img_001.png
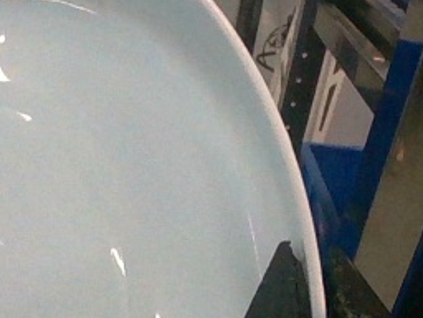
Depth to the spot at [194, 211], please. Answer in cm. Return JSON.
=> {"result_cm": 11.7}
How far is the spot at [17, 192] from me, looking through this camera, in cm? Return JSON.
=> {"result_cm": 13.5}
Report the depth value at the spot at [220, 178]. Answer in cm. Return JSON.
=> {"result_cm": 11.5}
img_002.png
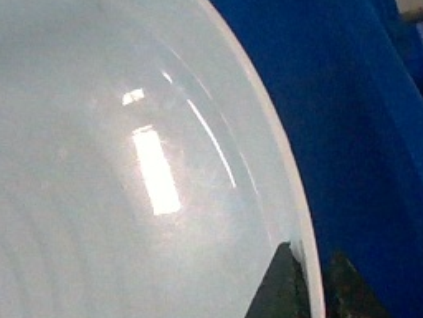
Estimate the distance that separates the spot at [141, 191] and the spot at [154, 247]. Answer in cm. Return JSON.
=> {"result_cm": 1.1}
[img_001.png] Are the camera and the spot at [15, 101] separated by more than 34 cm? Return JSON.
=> {"result": false}
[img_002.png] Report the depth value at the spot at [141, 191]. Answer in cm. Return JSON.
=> {"result_cm": 12.1}
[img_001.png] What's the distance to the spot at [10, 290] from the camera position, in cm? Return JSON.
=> {"result_cm": 13.1}
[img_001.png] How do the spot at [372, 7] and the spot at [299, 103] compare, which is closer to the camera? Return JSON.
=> {"result": "spot at [372, 7]"}
